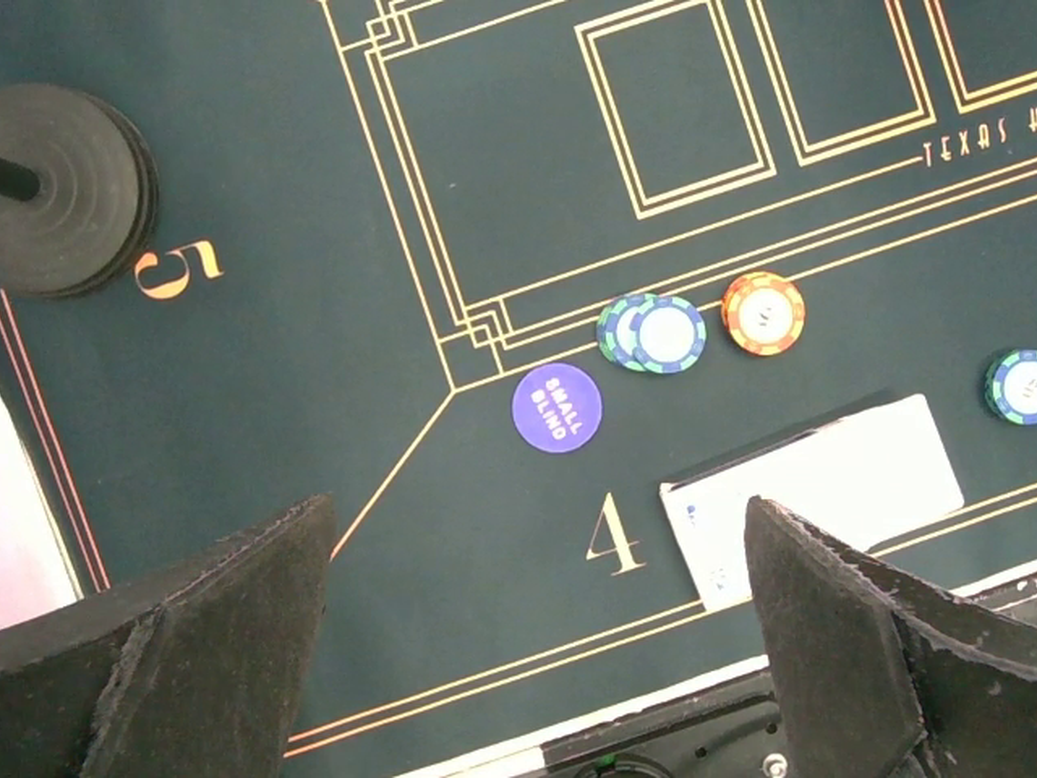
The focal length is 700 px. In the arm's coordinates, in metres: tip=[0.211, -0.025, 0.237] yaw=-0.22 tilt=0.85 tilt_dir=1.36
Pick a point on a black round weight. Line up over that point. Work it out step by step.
Black round weight: at (47, 247)
Where the gripper would land: (558, 444)
Offset right in the image ≈ -0.261 m
Offset up in the image ≈ 0.098 m
Image right, in the arm's axes = (cos(yaw), sin(yaw)) = (cos(-0.22), sin(-0.22)) = (0.976, -0.218)
Image up, in the arm's axes = (-sin(yaw), cos(yaw)) = (0.218, 0.976)
Move = offset right × image right + offset up × image up = -0.261 × (0.976, -0.218) + 0.098 × (0.218, 0.976) = (-0.233, 0.153) m
Target = tip + move = (0.211, -0.025) + (-0.233, 0.153) = (-0.022, 0.128) m
Distance to move = √((-0.233)² + 0.153²) = 0.279 m
Already lined up (within 0.02 m)? 0.279 ≥ 0.02, so no
